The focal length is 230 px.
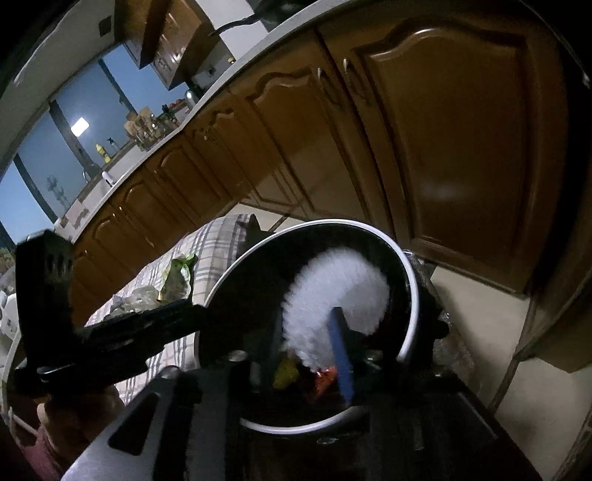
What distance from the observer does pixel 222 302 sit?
0.232 meters

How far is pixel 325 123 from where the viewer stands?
1.651ft

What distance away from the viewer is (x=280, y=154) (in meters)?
0.756

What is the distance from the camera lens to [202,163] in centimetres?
135.5

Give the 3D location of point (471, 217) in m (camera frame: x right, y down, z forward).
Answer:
(0.389, -0.083, 0.404)

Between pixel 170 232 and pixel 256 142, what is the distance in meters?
0.966

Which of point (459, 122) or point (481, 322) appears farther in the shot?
point (481, 322)

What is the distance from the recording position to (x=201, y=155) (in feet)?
4.339

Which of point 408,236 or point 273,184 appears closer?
point 408,236

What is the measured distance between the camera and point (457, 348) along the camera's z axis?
318 millimetres

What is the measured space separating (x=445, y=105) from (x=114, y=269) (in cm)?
180.3

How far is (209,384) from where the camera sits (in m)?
0.068

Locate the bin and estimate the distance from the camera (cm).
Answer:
[405,266], 14.9 cm

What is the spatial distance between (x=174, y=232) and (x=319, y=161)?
3.896 ft

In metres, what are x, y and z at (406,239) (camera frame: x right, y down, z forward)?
(0.327, -0.046, 0.648)

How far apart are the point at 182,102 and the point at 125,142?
579mm

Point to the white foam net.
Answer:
(333, 289)

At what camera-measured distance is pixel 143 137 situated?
1.274 metres

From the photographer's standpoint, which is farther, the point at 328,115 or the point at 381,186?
the point at 381,186
